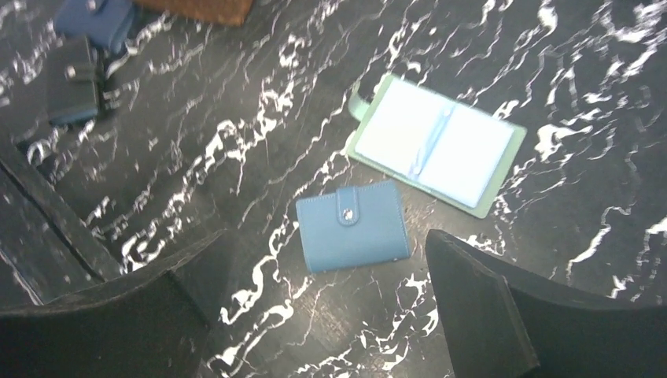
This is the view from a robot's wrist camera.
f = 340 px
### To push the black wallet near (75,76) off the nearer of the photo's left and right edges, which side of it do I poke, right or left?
right

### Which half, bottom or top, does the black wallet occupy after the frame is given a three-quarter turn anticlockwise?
top

